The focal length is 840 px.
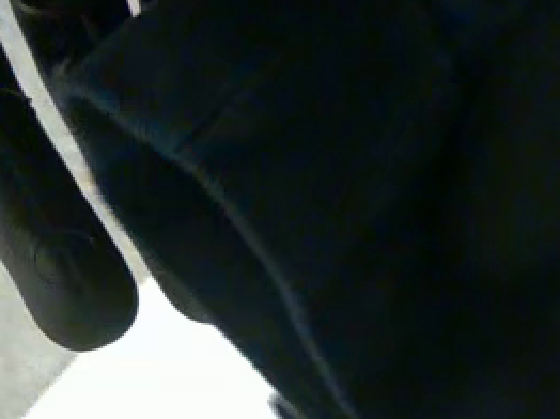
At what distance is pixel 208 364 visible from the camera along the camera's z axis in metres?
0.45

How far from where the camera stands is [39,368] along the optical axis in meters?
0.63

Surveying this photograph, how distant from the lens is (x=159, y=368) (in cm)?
49.4

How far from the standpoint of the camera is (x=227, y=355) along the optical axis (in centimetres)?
44.0

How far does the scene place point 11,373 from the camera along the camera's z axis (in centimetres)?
62.2
